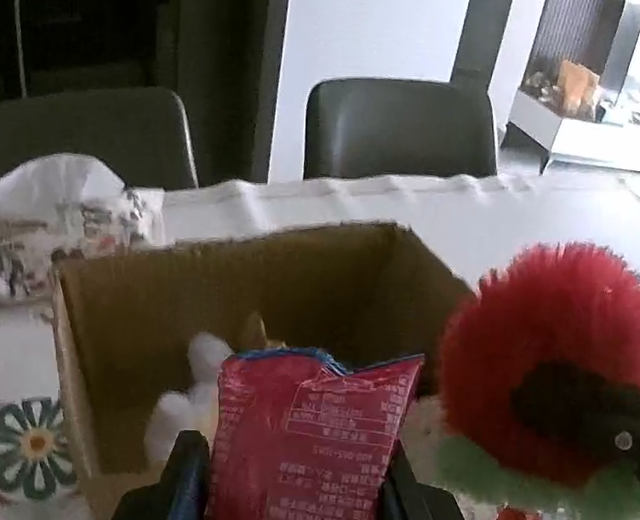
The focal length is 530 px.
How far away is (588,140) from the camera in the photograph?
101.01 inches

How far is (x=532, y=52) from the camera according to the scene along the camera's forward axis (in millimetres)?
2619

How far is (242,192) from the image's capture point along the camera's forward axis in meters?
0.652

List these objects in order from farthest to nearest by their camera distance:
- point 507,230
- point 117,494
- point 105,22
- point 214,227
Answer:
point 105,22 → point 507,230 → point 214,227 → point 117,494

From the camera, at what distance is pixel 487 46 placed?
114.45 inches

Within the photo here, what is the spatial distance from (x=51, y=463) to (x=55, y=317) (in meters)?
0.157

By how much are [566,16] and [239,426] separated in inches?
124.04

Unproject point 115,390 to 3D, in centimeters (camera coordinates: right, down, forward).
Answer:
(-14.5, 9.1, 34.4)

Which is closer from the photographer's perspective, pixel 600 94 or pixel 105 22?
pixel 105 22

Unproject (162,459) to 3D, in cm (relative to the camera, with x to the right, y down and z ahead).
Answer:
(-9.2, 11.7, 28.3)

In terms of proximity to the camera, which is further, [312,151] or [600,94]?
[600,94]

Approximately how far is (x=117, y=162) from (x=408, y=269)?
0.411 metres

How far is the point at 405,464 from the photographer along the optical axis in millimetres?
102

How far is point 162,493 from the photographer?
3.41 inches

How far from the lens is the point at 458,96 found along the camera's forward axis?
2.763 ft

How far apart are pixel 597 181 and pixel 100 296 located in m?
0.943

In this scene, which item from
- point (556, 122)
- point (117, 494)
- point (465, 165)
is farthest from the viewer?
point (556, 122)

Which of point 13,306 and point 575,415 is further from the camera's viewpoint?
point 13,306

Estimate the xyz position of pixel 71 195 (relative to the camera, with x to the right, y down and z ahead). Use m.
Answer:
(-0.236, -0.066, 0.459)

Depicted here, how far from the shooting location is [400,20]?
1477 mm

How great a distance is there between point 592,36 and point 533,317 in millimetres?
3288

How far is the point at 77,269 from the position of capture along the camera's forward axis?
0.278m
